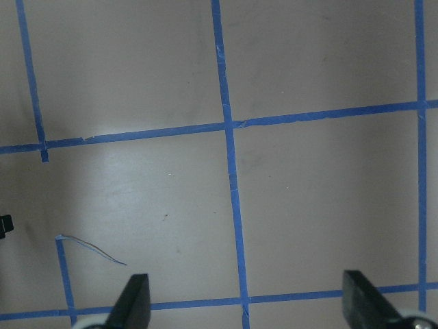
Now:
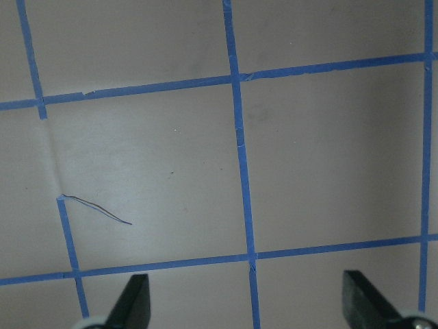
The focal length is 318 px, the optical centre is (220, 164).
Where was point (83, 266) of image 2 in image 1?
[79, 305]
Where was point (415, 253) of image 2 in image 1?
[414, 302]
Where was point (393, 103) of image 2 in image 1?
[386, 151]
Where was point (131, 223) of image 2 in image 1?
[125, 264]
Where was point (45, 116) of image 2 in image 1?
[47, 160]
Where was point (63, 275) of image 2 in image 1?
[59, 313]
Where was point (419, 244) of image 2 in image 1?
[417, 292]
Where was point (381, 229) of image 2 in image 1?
[377, 276]
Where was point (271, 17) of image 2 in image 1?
[263, 68]
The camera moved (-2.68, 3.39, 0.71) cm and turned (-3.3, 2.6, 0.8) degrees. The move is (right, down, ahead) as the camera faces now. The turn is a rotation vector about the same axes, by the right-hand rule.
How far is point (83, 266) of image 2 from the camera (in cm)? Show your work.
Same point in image 1: (79, 305)
Lens distortion: small
With the camera's turn undone = (79, 305) rotated by (3.3, -2.6, -0.8) degrees = (67, 288)
Shift in y = 288 - 266 = 22 px
Pixels from centre = 288 - 164 = 124 px
Depth = (focal length × move down - pixels from centre × move ahead) / shift = (318 × 3.39 - 124 × 0.71) / 22 = (1078.02 - 88.04) / 22 = 989.98 / 22 = 45.0 cm
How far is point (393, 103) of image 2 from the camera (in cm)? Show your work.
Same point in image 1: (386, 151)
Lens distortion: small
With the camera's turn undone = (386, 151) rotated by (3.3, -2.6, -0.8) degrees = (368, 131)
Shift in y = 131 - 103 = 28 px
Pixels from centre = 131 - 164 = -33 px
Depth = (focal length × move down - pixels from centre × move ahead) / shift = (318 × 3.39 - (-33) × 0.71) / 28 = (1078.02 - (-23.43)) / 28 = 1101.45 / 28 = 39.3 cm
